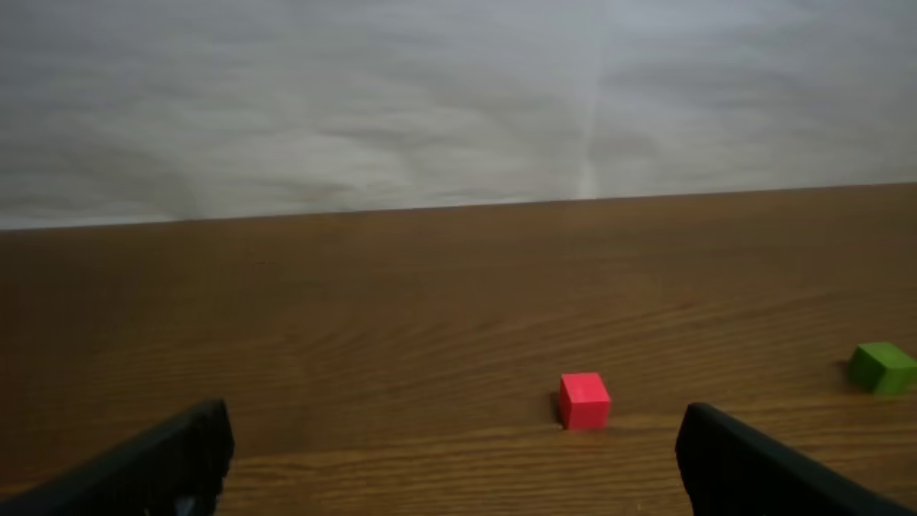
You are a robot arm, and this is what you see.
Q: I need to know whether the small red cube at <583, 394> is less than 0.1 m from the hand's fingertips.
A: no
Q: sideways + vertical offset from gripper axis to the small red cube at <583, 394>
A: 0.079 m right / 0.144 m down
